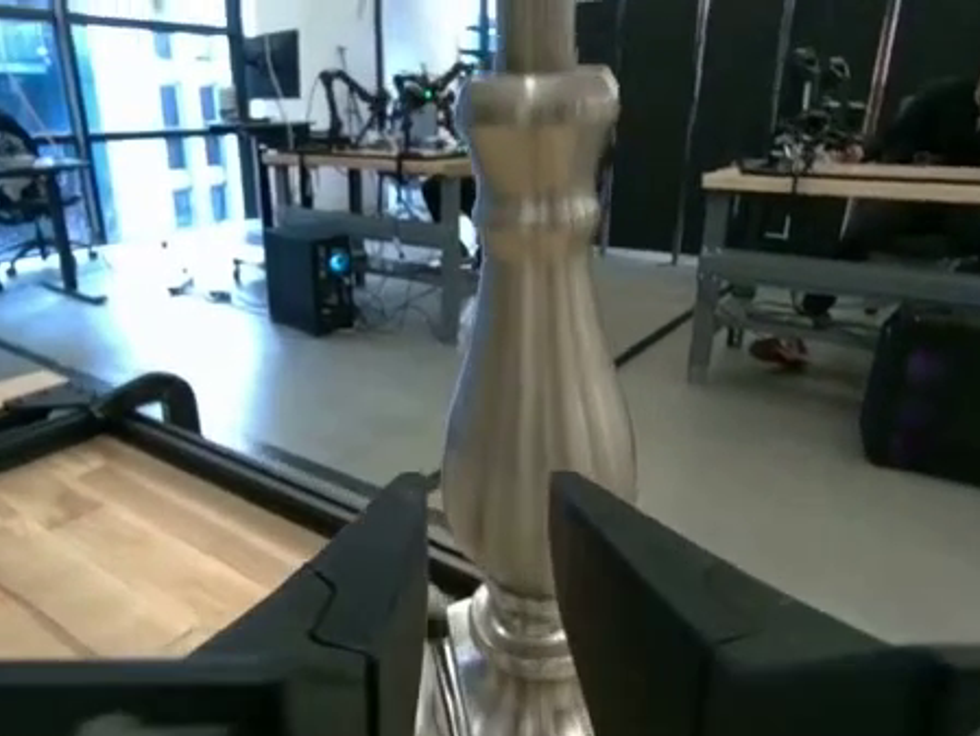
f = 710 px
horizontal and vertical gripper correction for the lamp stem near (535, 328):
right 17 mm / up 4 mm
